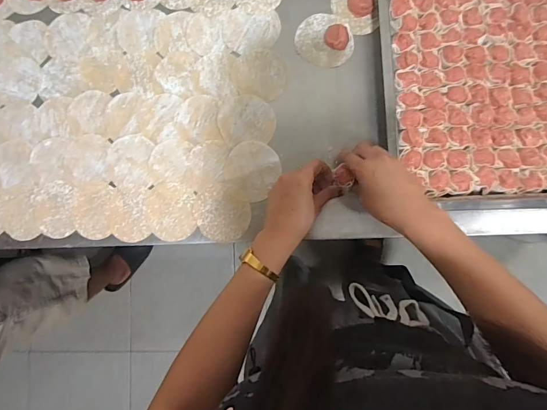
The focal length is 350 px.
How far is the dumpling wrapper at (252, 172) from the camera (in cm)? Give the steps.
Edge pixels: (269, 146), (239, 194)
Physical span ≈ 8.4 cm
Span in the image = √((269 − 239)² + (194 − 146)²) = 57 px
Distance = focal length × physical span / span in the image = 350 × 8.4 / 57 = 51.6 cm
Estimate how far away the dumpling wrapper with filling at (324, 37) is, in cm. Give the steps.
Edge pixels: (294, 40), (354, 40)
Physical span ≈ 8.9 cm
Span in the image = 354 − 294 = 60 px
Distance = focal length × physical span / span in the image = 350 × 8.9 / 60 = 51.9 cm
